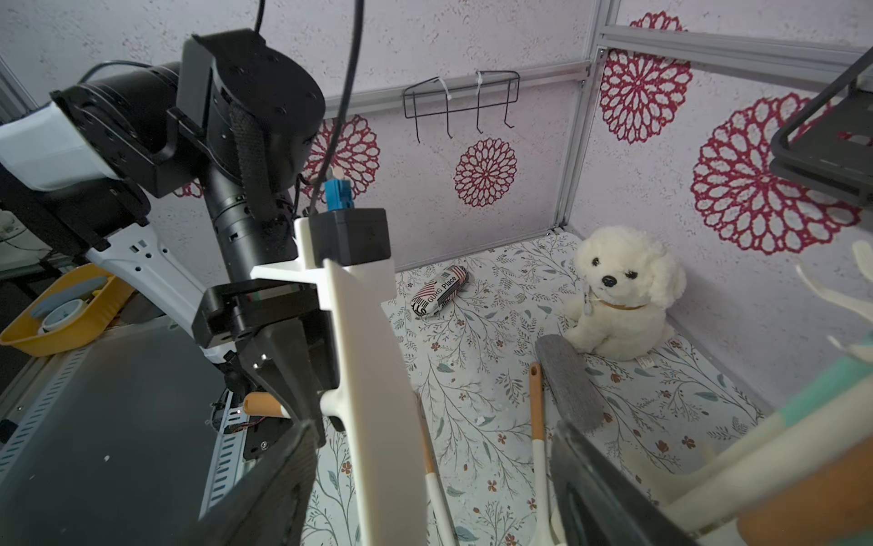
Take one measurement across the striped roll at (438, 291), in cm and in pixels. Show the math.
Real size ≈ 16.0 cm
Edge pixels: (415, 314), (464, 267)
Size in the image = sqrt((464 - 415)^2 + (314 - 267)^2) = 68 px
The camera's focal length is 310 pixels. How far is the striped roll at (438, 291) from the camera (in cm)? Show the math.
Distance = focal length * real size / size in the image = 310 * 16.0 / 68 = 72.9 cm
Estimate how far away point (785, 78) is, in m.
0.400
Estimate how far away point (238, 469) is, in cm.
46.9
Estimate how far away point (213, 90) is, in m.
0.163
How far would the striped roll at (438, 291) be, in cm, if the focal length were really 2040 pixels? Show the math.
Distance = focal length * real size / size in the image = 2040 * 16.0 / 68 = 480.0 cm
